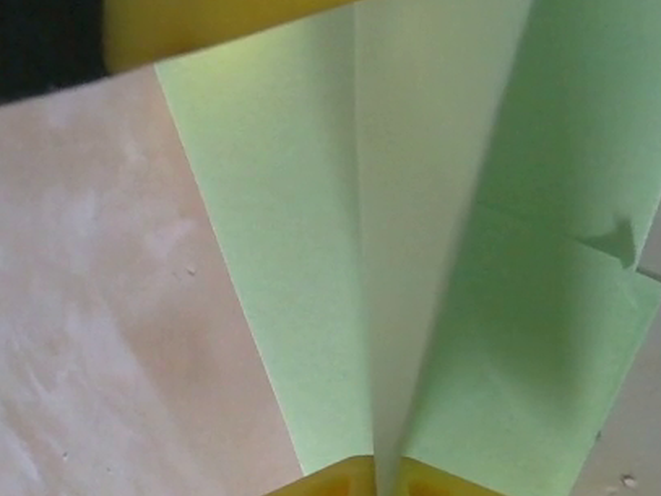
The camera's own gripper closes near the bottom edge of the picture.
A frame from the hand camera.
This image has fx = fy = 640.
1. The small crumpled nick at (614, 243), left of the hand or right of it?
right
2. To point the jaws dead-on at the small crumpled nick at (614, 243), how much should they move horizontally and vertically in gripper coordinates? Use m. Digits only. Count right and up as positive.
[0.030, 0.037]
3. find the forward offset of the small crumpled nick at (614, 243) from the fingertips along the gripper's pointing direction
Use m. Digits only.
0.006
